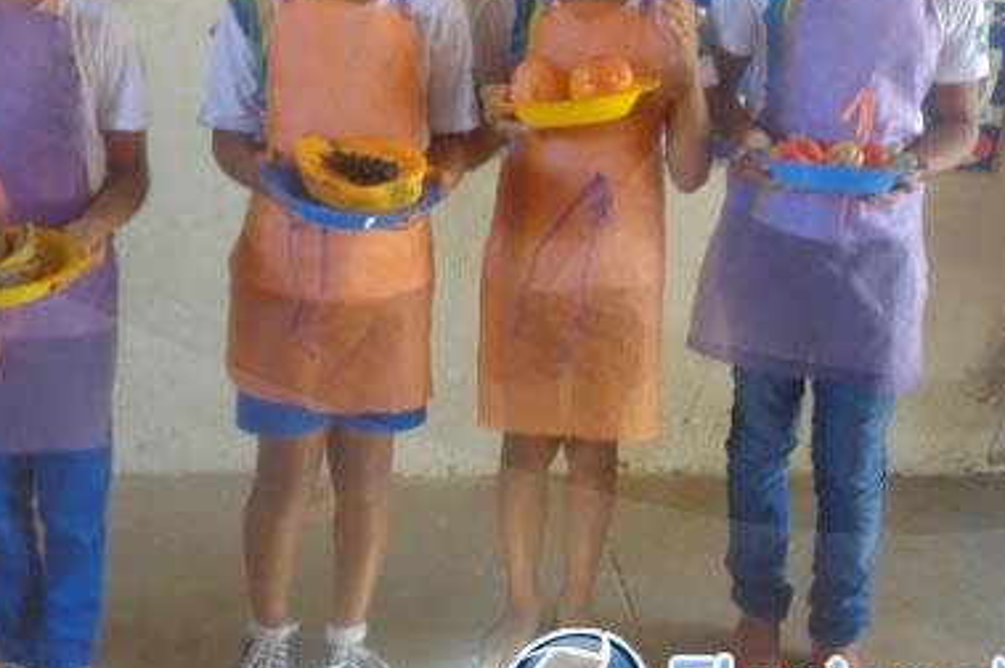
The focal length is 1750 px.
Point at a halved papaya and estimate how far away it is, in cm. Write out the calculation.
Pixel: (361, 173)
Endpoints: (293, 157), (422, 181)
Span in pixels = √((422 - 293)² + (181 - 157)²) = 131 px
Actual span ≈ 15.0 cm
Depth = focal length · actual span / span in pixels = 1750 · 15.0 / 131 = 200.4 cm
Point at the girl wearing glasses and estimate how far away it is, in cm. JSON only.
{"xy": [43, 157], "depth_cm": 200.5}
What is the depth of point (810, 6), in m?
2.13
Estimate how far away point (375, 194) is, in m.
1.95
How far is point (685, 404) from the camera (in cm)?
276.9
